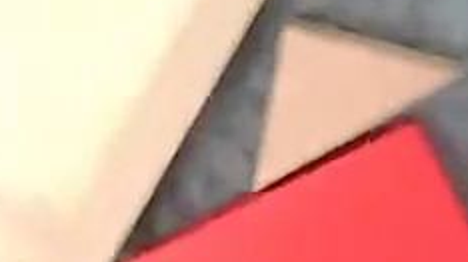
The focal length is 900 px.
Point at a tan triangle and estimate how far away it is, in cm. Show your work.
Position in the image: (333, 85)
Opposite edges: (300, 20), (360, 135)
Apparent span = √((360 - 300)² + (135 - 20)²) = 130 px
Physical span ≈ 2.5 cm
Depth = focal length × physical span / apparent span = 900 × 2.5 / 130 = 17.3 cm
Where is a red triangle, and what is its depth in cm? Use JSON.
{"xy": [343, 255], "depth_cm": 18.6}
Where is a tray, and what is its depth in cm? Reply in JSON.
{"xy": [189, 105], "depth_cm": 17.4}
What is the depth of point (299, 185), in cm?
18.1
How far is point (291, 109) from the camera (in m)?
0.18
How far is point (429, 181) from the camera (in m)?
0.18
